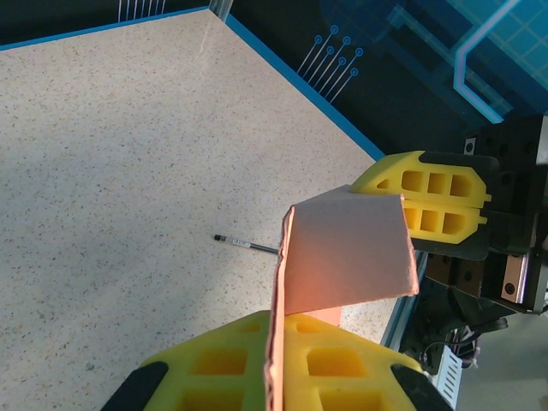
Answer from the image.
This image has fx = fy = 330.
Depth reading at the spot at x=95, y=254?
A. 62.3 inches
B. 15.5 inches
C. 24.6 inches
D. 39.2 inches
B.
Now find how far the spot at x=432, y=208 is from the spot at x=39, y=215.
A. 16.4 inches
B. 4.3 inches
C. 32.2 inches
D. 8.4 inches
A.
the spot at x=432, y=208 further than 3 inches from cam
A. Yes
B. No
A.
